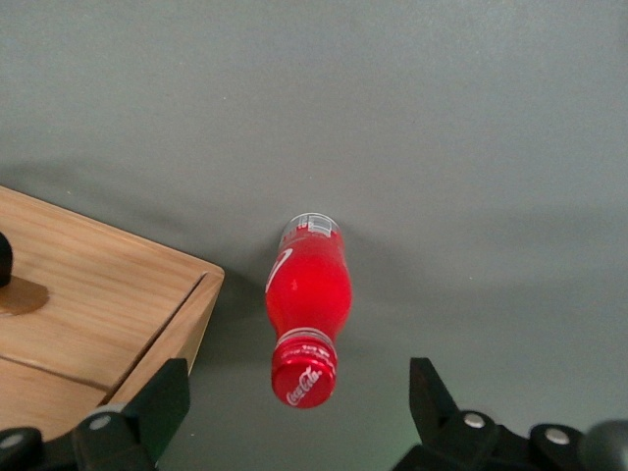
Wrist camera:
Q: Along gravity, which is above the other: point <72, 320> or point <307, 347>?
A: point <307, 347>
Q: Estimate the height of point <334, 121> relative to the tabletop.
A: 0.000 m
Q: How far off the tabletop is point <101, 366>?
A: 0.157 m
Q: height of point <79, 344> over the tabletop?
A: 0.147 m
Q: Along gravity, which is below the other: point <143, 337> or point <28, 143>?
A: point <28, 143>
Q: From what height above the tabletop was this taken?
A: 0.311 m
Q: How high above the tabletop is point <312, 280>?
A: 0.121 m
